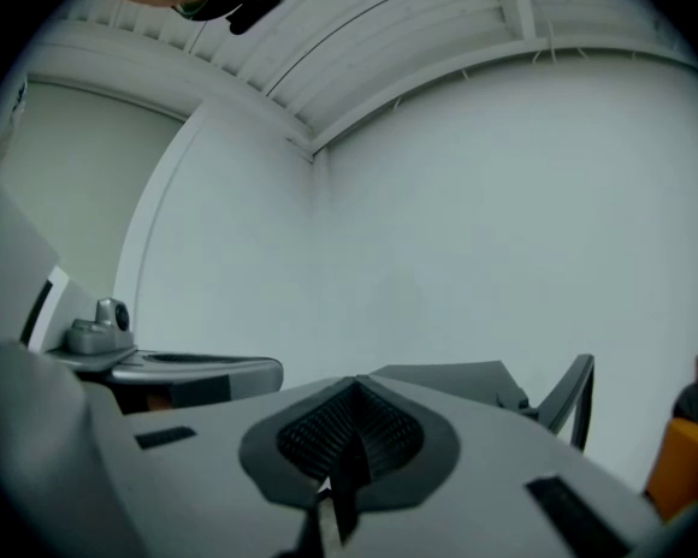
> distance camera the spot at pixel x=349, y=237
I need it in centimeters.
111.4 centimeters
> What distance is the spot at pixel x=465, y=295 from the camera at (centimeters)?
69.5 centimeters
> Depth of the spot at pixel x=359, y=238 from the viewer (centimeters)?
106.9 centimeters
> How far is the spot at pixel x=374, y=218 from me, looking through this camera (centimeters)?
103.2 centimeters
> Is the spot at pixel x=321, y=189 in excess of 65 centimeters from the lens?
yes
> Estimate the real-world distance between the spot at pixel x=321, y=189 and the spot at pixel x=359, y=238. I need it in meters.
0.589 meters
